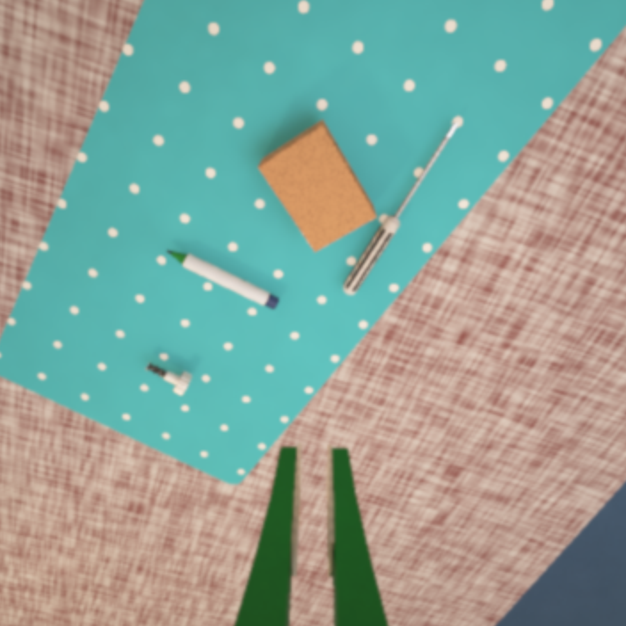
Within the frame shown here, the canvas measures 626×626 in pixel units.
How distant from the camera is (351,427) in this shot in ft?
1.476

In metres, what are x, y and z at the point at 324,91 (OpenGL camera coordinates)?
(0.008, 0.147, -0.302)

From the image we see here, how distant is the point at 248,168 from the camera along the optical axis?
32.9 cm

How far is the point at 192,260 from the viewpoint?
0.357m

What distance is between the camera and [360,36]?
0.285 meters

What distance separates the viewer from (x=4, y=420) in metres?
0.458

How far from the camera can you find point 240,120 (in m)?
0.313

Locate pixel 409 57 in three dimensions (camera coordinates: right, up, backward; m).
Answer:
(0.062, 0.163, -0.291)

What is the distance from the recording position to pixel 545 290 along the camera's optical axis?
0.373 meters

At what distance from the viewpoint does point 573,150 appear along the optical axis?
319 millimetres
